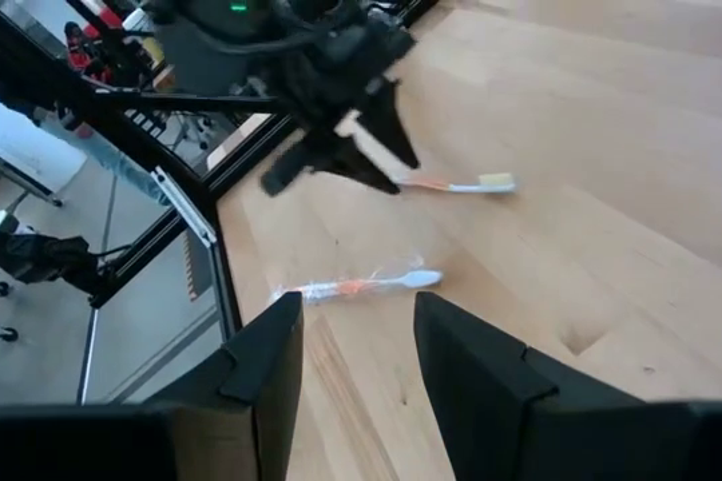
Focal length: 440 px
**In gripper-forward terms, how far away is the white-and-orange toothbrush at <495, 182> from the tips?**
approx. 286 mm

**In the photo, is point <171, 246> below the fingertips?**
no

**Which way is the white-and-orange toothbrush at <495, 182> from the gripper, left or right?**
right

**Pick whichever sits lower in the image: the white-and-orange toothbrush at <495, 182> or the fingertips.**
the fingertips

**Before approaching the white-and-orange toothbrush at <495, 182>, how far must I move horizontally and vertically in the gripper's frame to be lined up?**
right 144 mm, then down 35 mm

